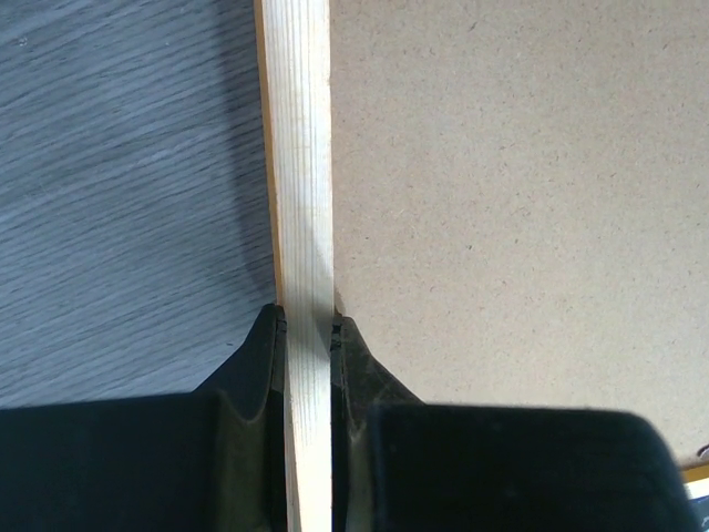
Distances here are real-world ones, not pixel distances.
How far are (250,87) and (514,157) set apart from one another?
8.1 cm

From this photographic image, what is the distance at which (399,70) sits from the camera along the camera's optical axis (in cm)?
12.7

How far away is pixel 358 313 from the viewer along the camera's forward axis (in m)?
0.16

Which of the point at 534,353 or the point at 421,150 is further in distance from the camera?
the point at 534,353

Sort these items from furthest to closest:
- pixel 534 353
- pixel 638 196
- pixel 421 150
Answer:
pixel 534 353
pixel 638 196
pixel 421 150

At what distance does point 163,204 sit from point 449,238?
0.287 ft

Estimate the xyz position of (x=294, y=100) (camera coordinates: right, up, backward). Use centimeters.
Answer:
(-1.5, 4.0, -11.4)

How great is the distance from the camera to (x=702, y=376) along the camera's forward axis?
0.22 m

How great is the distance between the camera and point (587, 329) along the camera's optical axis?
0.627 ft

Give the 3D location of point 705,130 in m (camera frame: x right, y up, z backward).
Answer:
(0.114, 0.044, -0.161)

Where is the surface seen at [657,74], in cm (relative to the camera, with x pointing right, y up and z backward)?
(9.1, 5.7, -14.8)

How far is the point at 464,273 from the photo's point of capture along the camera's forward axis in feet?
0.54

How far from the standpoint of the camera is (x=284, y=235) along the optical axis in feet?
0.41

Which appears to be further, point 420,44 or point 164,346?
point 164,346

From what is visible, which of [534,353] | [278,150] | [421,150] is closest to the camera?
[278,150]

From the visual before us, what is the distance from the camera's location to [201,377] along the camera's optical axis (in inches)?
6.33

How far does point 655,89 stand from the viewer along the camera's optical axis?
0.15 m

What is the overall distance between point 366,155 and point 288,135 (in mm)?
27

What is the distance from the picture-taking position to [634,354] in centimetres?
20.5

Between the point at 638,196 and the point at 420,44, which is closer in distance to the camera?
the point at 420,44

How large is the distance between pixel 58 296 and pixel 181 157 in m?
0.06

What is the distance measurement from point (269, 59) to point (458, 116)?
0.06 meters
